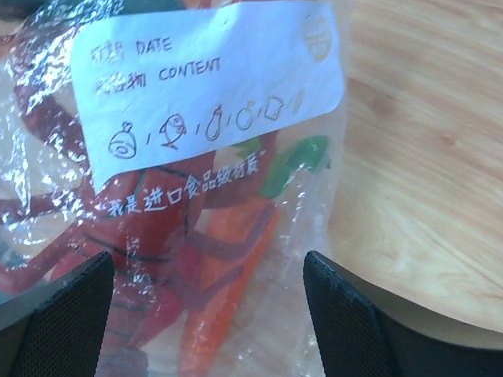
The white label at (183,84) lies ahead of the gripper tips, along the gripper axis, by 4.7 cm.
